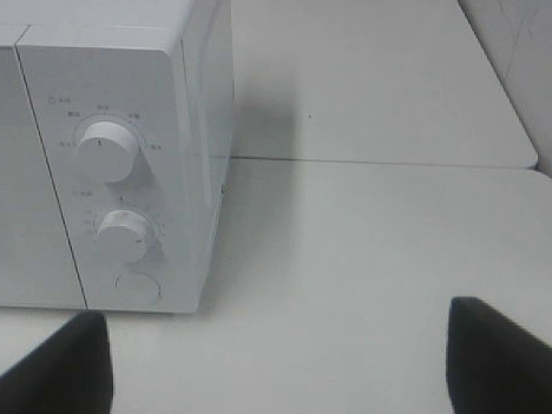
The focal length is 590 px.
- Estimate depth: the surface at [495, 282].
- approx. 0.553 m
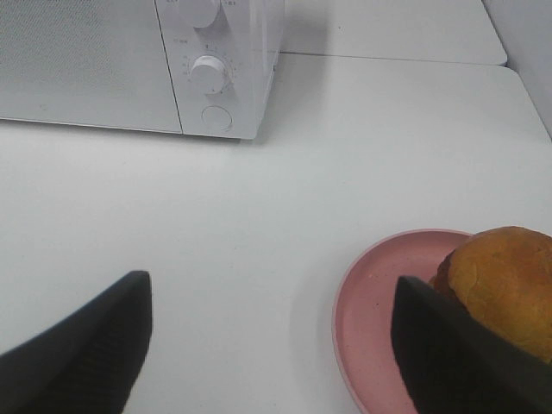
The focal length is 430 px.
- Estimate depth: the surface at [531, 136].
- approx. 0.529 m
